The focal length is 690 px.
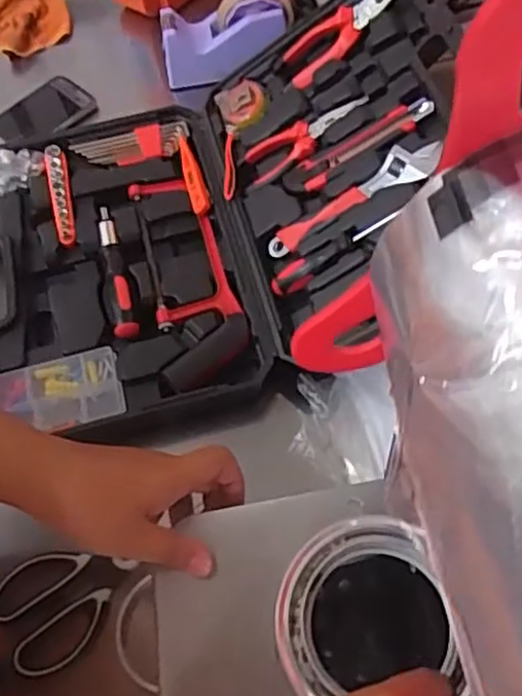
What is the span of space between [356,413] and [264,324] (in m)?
0.12

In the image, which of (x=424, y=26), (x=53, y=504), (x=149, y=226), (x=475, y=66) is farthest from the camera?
(x=149, y=226)

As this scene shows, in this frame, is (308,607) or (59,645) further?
(59,645)

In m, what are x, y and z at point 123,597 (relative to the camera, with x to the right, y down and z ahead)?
(-0.110, 0.200, 0.567)

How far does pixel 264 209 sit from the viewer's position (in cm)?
69.7

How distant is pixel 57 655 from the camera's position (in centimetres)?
54.9

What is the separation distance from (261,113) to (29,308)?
1.065 ft

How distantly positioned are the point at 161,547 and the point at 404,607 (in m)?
0.19

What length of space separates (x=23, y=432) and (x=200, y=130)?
1.488ft

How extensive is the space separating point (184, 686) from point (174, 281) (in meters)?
0.39

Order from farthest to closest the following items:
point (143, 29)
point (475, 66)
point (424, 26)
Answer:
1. point (143, 29)
2. point (424, 26)
3. point (475, 66)

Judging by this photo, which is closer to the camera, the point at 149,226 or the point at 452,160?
the point at 452,160

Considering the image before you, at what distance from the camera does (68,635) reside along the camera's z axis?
554 millimetres

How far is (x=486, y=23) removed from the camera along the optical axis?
0.432 feet

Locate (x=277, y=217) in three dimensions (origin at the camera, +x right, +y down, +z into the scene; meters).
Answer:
(0.017, -0.132, 0.685)

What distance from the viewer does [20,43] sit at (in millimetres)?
902

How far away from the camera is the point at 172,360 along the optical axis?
2.097ft

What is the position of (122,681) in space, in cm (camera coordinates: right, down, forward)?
(-12.2, 29.3, 62.6)

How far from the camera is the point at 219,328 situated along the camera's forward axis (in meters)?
0.65

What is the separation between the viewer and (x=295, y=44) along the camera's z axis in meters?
0.73

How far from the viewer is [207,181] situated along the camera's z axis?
0.73 metres

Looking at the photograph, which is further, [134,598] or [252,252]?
[252,252]

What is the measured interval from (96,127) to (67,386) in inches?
12.76
